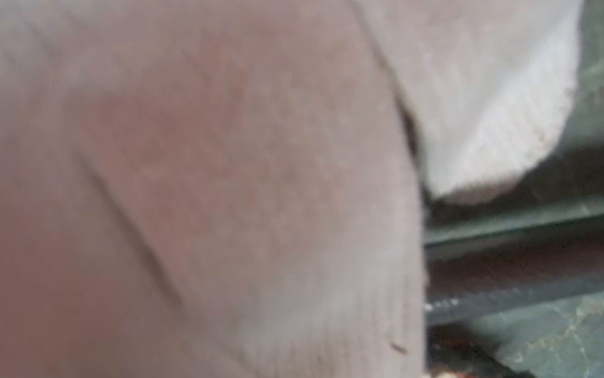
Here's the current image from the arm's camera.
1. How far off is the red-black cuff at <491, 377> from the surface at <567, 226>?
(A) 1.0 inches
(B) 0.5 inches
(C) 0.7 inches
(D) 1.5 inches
D
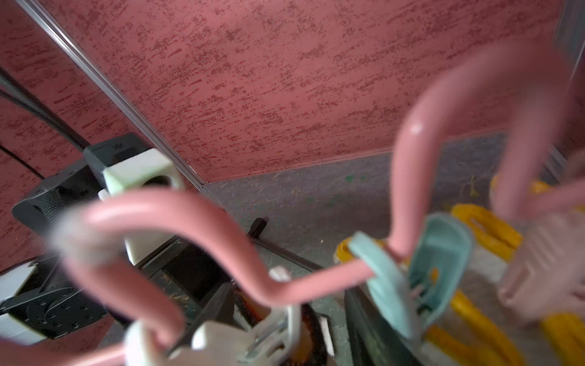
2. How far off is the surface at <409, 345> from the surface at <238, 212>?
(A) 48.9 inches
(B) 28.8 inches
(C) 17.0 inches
B
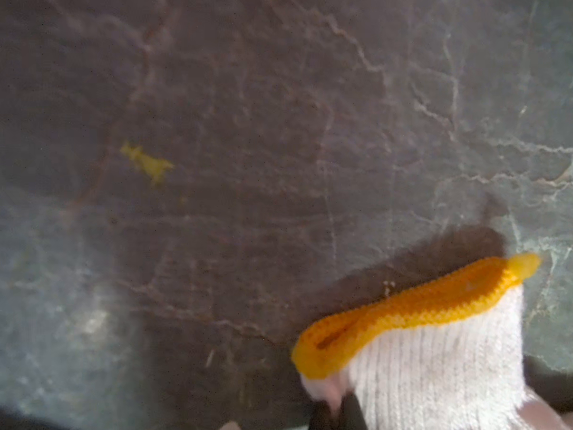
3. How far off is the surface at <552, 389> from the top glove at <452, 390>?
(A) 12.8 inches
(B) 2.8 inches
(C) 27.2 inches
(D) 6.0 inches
B
